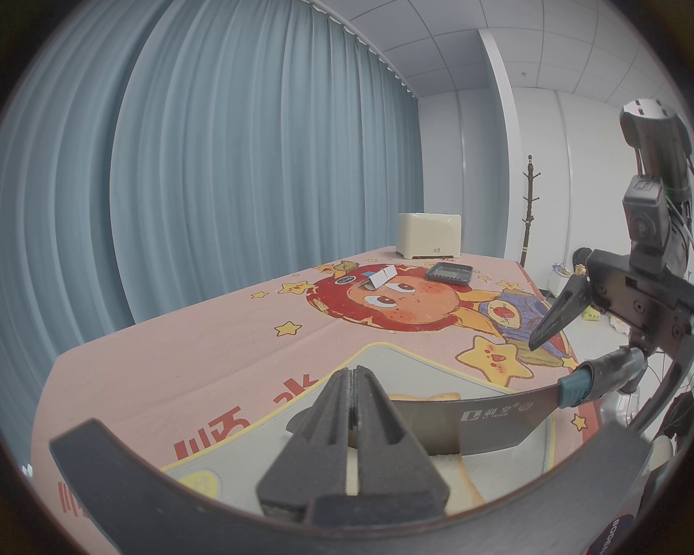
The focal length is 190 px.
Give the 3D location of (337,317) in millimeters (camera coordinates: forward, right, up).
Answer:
(281, -15, -61)

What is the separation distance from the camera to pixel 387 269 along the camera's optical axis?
0.431 meters

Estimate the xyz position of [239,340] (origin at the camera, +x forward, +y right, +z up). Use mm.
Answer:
(220, -142, -85)

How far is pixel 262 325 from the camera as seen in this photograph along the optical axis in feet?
0.849

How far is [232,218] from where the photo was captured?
80.7 centimetres

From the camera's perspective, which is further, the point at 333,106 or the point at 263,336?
the point at 333,106

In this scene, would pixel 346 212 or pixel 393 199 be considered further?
pixel 393 199

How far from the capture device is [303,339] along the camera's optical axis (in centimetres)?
22.9

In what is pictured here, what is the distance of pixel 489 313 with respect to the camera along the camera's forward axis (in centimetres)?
25.9

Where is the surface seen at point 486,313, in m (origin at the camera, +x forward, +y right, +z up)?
(0.263, 0.230, -0.060)

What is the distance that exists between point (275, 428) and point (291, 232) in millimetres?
1047

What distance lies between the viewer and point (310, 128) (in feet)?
3.194

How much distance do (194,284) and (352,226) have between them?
1152mm

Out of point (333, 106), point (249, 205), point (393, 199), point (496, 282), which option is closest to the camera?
point (496, 282)

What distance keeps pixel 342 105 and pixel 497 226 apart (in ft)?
7.624

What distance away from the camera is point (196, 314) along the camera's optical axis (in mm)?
282

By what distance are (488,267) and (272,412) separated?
64.6cm

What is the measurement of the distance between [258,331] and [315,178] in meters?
1.109

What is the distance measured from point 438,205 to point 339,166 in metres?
1.921

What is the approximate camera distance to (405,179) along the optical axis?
6.816 ft

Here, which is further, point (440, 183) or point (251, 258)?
point (440, 183)

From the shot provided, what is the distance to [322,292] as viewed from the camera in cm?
37.6

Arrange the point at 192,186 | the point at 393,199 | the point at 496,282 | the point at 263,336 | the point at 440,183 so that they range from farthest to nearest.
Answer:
1. the point at 440,183
2. the point at 393,199
3. the point at 192,186
4. the point at 496,282
5. the point at 263,336
